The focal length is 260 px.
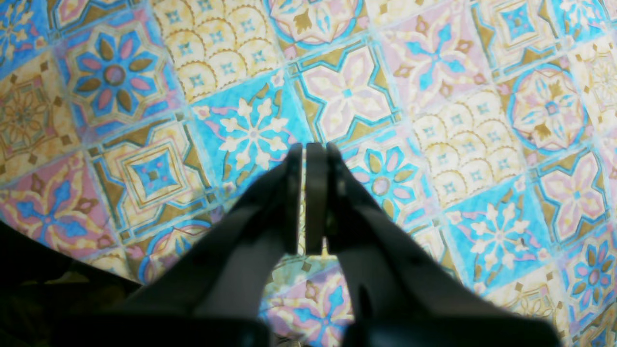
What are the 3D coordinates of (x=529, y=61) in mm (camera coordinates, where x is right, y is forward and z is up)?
(210, 251, 111)

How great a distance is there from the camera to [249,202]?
0.273 feet

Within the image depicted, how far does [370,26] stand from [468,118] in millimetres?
126

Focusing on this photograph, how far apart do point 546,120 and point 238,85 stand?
0.296 m

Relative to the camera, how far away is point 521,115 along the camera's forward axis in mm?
250

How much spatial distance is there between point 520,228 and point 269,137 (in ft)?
0.832

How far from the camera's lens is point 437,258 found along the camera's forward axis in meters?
0.244

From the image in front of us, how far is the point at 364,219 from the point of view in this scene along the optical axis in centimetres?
7.7

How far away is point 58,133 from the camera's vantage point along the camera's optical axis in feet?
0.731

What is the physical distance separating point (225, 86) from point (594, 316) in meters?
0.428

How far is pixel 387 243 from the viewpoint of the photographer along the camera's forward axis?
0.067 meters

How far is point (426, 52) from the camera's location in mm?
244

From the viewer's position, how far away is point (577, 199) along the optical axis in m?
0.254

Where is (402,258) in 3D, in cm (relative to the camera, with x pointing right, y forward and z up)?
(2.2, 6.3, -2.0)

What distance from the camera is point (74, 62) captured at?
22.5 cm

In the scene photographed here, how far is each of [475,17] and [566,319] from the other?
31.1cm

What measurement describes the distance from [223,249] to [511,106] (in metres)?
0.295

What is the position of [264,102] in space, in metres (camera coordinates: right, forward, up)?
(-0.044, 0.234, 0.066)
